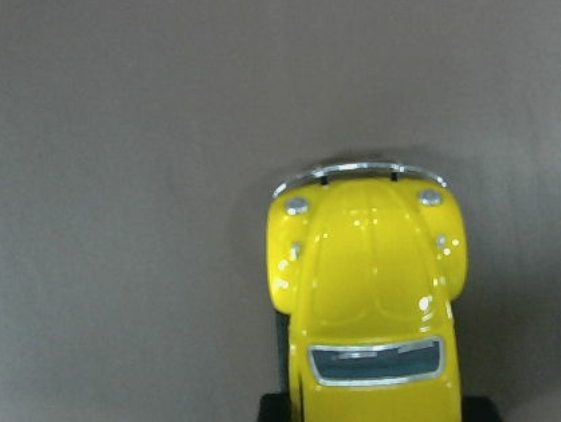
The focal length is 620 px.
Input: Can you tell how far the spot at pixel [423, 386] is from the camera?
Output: 0.128 m
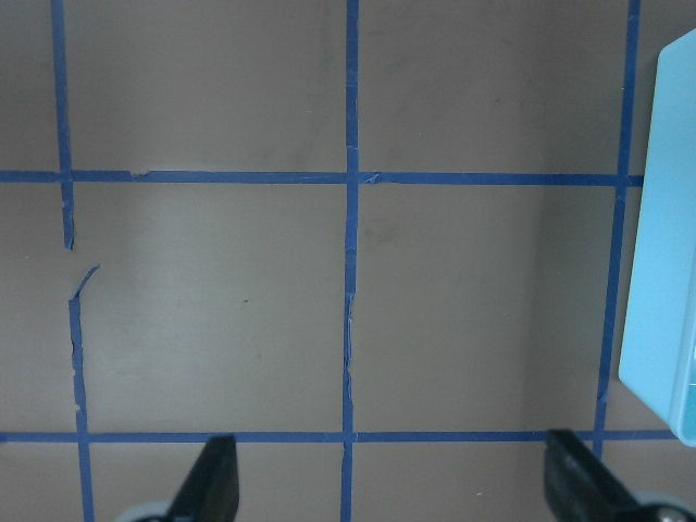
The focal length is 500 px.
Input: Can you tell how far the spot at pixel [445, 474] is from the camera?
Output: 0.482 m
